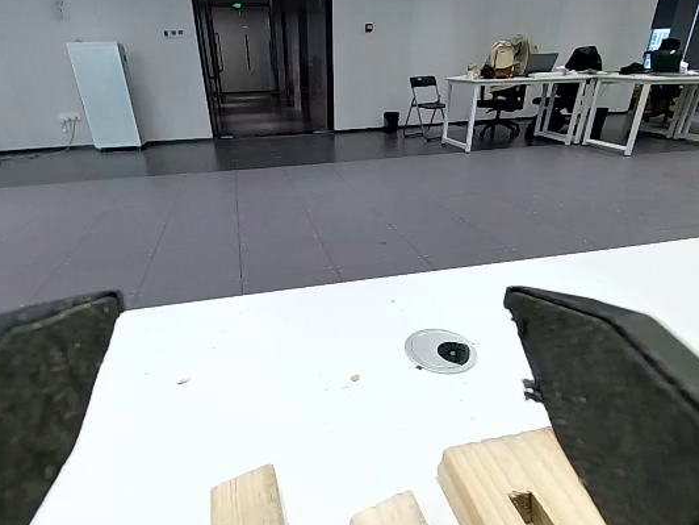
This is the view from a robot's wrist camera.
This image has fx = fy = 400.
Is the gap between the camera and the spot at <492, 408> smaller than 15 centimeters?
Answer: No.
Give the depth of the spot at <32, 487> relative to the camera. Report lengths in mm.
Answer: Maybe 64 millimeters.
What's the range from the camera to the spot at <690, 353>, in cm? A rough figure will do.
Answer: The depth is 6 centimeters.
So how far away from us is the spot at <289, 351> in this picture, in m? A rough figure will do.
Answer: That's 0.35 meters.
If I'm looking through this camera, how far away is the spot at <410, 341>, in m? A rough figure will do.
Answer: Somewhere near 0.37 meters.
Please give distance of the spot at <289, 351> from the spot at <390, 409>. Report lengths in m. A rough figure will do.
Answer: Just about 0.11 meters.
